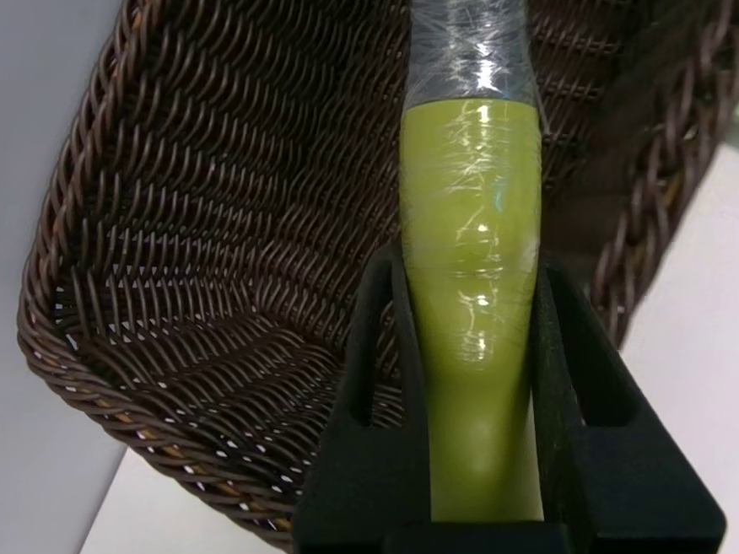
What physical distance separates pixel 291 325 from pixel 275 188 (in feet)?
0.23

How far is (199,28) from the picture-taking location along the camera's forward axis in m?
0.21

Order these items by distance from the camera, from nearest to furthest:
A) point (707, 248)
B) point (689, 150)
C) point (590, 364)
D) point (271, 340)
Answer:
point (590, 364)
point (689, 150)
point (707, 248)
point (271, 340)

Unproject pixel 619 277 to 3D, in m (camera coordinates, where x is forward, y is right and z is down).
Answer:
(0.143, 0.069, 0.000)

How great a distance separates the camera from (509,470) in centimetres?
10.5

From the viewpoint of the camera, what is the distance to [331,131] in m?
0.28

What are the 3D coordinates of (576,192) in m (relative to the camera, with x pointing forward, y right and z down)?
(0.213, 0.084, -0.034)

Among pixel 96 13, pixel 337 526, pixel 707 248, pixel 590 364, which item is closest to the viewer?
pixel 337 526

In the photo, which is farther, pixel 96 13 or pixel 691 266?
pixel 691 266

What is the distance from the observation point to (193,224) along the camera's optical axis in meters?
0.26

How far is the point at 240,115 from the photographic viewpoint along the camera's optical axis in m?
0.25

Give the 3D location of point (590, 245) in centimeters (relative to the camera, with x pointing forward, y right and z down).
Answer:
(16.0, 6.8, -1.0)

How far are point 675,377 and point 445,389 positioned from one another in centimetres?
16.9

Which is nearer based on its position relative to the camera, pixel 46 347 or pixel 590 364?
pixel 590 364

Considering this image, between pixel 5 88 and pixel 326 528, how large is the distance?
0.19m

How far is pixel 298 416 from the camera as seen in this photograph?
0.735 feet

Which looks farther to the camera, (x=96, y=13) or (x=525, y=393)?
(x=96, y=13)

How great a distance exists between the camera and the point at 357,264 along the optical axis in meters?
0.27

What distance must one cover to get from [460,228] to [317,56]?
7.55 inches

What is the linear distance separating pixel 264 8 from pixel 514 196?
0.17 meters

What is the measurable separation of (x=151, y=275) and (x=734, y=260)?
252 millimetres

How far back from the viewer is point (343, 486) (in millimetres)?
75

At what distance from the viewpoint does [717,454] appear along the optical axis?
21.6 cm
